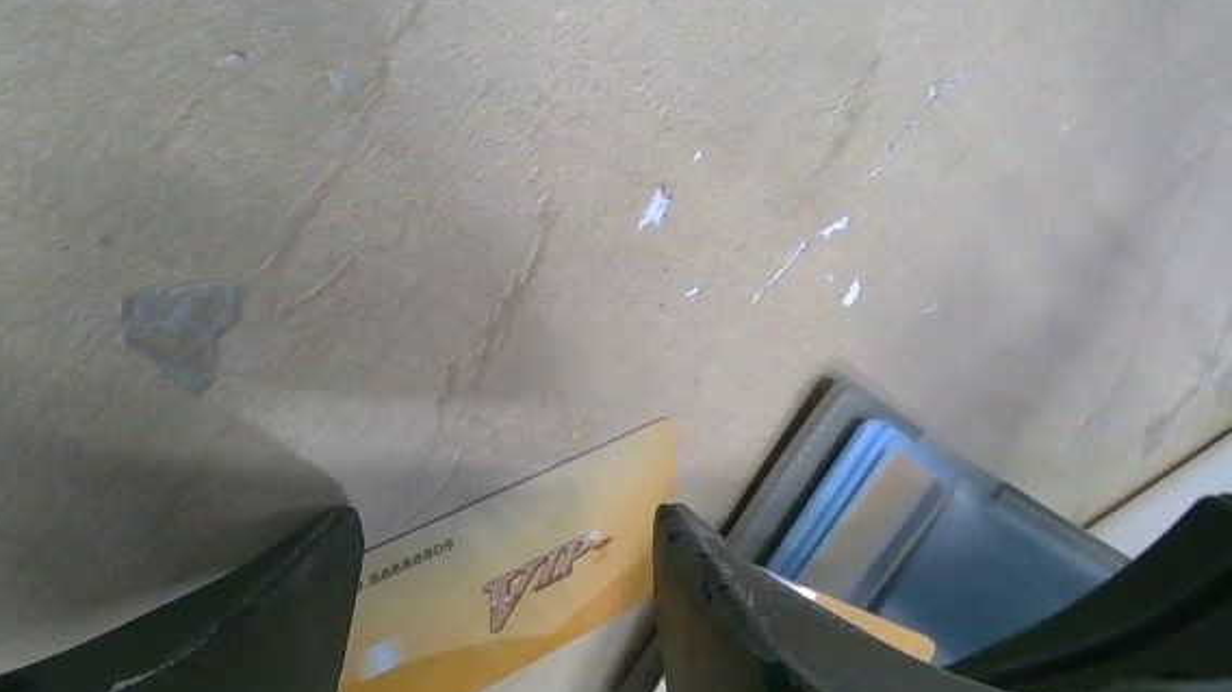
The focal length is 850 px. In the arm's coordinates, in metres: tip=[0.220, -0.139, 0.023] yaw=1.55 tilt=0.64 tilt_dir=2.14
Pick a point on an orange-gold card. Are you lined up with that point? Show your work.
Orange-gold card: pixel (482, 591)
Going straight down, the gripper lands at: (459, 476)
Offset right in the picture ≈ 0.005 m
Offset up in the picture ≈ -0.032 m
Picture right, in the arm's axes = (cos(yaw), sin(yaw)) = (cos(1.55), sin(1.55)) = (0.021, 1.000)
Picture up, in the arm's axes = (-sin(yaw), cos(yaw)) = (-1.000, 0.021)
Move = offset right × picture right + offset up × picture up = 0.005 × (0.021, 1.000) + (-0.032) × (-1.000, 0.021) = (0.032, 0.004) m
Goal = tip + move = (0.220, -0.139) + (0.032, 0.004) = (0.252, -0.135) m
Length of the move = √(0.032² + 0.004²) = 0.032 m
Lined up (within 0.02 m)? 0.032 ≥ 0.02, so no
